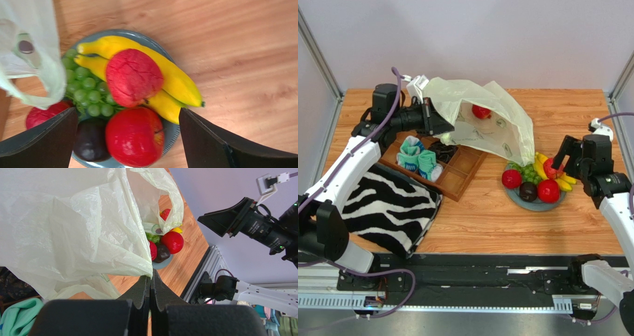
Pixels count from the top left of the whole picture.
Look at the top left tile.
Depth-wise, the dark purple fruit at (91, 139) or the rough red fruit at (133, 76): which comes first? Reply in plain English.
Depth-wise, of the dark purple fruit at (91, 139) and the rough red fruit at (133, 76), the nearer is the rough red fruit.
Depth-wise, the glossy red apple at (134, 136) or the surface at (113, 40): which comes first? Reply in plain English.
Depth-wise, of the glossy red apple at (134, 136) and the surface at (113, 40), the nearer is the glossy red apple at (134, 136).
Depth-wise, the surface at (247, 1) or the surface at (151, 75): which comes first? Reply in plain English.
Depth-wise, of the surface at (247, 1) and the surface at (151, 75), the nearer is the surface at (151, 75).
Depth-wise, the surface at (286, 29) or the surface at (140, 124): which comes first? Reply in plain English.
Depth-wise, of the surface at (286, 29) and the surface at (140, 124), the nearer is the surface at (140, 124).
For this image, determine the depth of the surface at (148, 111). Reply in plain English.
The surface at (148, 111) is at a depth of 25.8cm.
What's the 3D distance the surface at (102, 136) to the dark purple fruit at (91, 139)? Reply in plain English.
Going straight from the surface at (102, 136) to the dark purple fruit at (91, 139) covers 1.5cm.
